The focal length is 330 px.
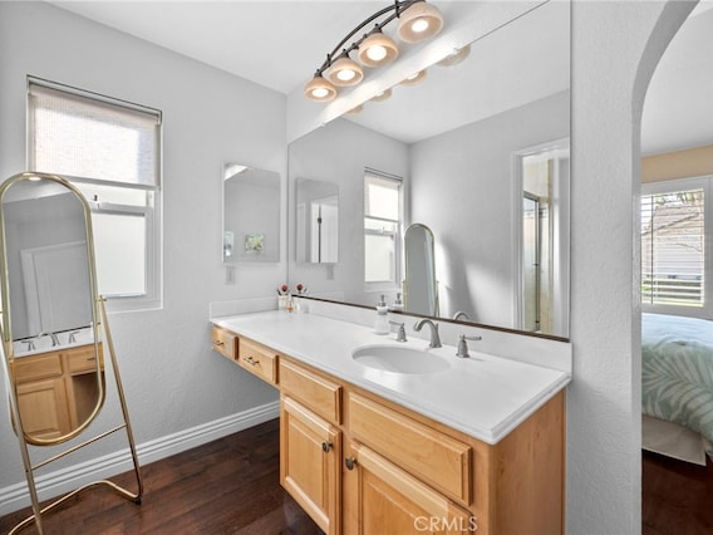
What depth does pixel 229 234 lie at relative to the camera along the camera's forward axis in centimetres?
233

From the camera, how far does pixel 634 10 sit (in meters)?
1.02

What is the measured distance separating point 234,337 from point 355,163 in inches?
50.9

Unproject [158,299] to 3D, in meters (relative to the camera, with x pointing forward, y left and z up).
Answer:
(2.08, 1.23, -0.20)

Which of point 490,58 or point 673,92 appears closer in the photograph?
point 490,58

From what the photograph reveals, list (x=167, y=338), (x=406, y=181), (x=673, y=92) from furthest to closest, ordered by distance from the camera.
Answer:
(x=673, y=92) > (x=167, y=338) > (x=406, y=181)

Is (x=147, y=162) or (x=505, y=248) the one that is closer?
(x=505, y=248)

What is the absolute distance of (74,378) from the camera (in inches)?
64.8

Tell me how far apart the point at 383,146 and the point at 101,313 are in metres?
1.80

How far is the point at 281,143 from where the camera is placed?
2615mm

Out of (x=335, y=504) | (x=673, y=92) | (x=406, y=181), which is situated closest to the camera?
(x=335, y=504)

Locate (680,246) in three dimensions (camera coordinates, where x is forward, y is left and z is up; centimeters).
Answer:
(403, -389, 25)

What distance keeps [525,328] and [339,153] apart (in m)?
1.56

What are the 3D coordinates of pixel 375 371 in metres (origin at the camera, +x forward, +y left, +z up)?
(1.18, -0.07, -0.37)

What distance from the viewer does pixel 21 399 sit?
1.44m

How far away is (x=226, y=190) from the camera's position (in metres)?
2.32

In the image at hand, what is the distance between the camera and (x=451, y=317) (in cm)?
156

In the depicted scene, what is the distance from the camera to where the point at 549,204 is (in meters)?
1.26

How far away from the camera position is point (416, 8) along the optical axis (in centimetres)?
145

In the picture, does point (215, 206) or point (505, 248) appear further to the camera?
point (215, 206)

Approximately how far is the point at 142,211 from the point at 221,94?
97 centimetres

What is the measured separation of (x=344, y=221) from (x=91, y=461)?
6.54 feet

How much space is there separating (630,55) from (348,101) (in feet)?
4.74
